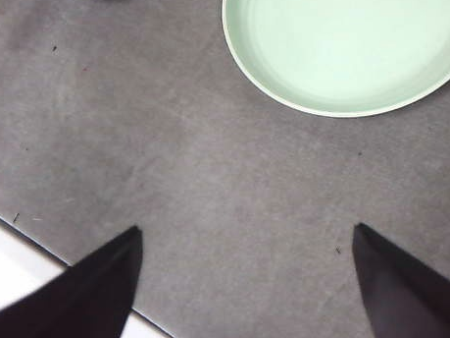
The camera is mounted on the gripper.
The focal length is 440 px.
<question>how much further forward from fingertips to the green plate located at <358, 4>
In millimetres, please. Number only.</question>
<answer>269</answer>
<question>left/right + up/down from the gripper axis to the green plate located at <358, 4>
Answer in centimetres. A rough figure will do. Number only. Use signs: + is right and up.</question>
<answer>[9, 4]</answer>
